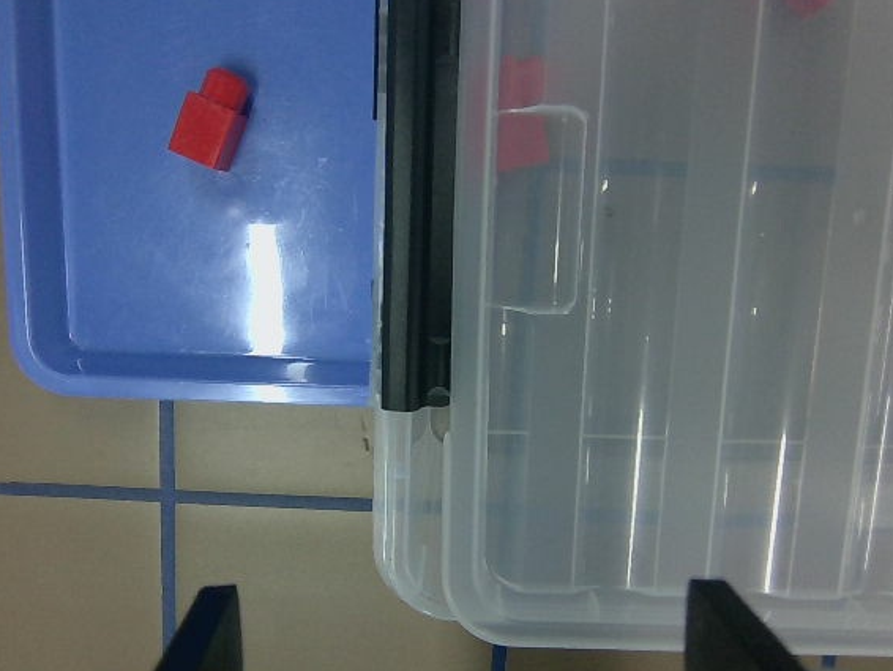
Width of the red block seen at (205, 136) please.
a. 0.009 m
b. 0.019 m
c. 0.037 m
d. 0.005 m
c. 0.037 m

